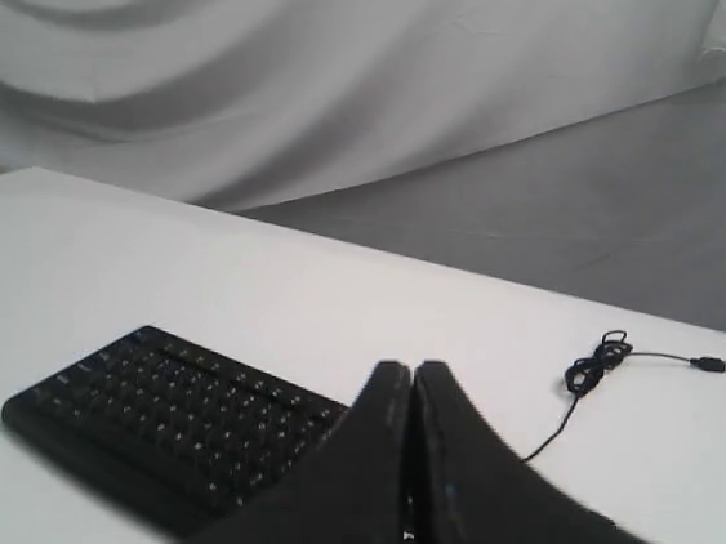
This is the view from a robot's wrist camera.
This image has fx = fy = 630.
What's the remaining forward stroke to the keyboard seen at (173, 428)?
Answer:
About 11.6 inches along the axis.
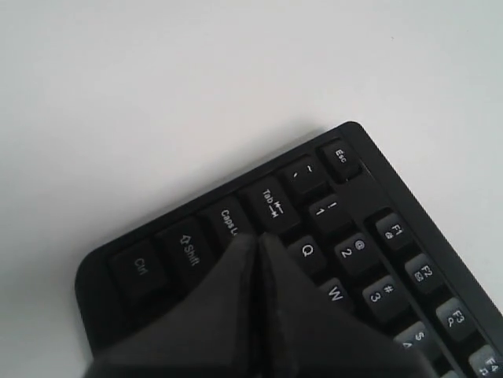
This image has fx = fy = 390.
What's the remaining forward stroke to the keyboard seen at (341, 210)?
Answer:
About 1.8 inches along the axis.
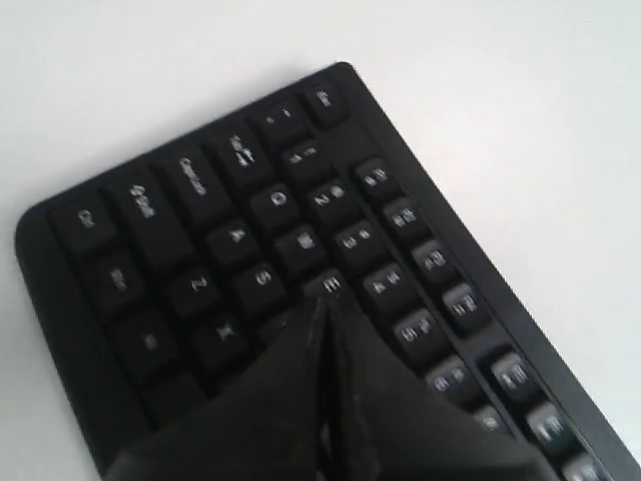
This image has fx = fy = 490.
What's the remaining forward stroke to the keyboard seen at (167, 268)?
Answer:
About 2.0 inches along the axis.
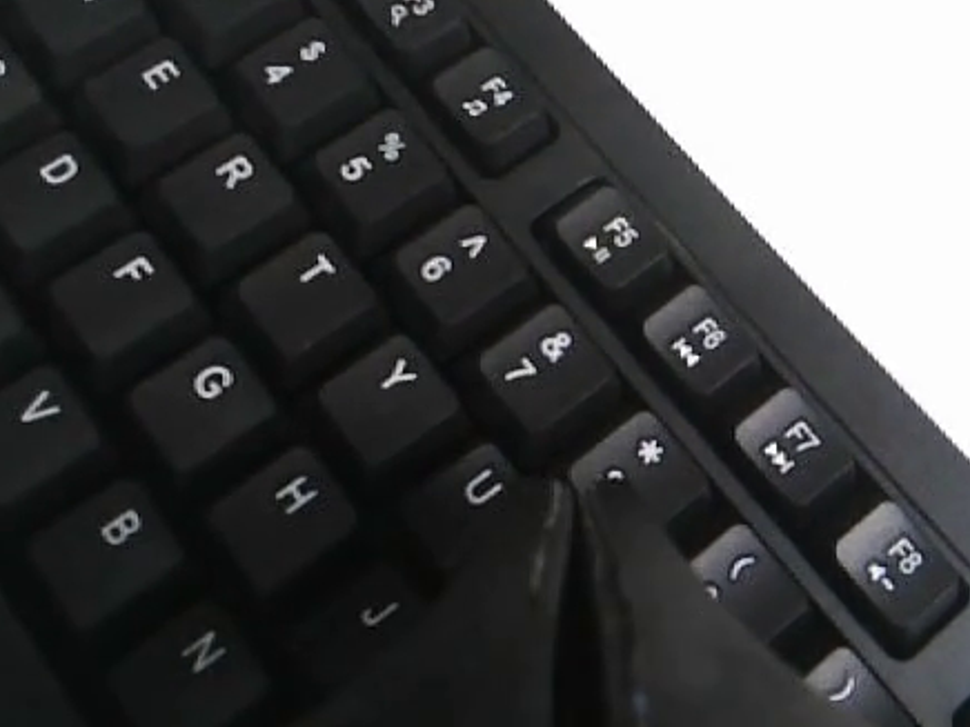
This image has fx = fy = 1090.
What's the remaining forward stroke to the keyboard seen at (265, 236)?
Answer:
About 1.8 inches along the axis.
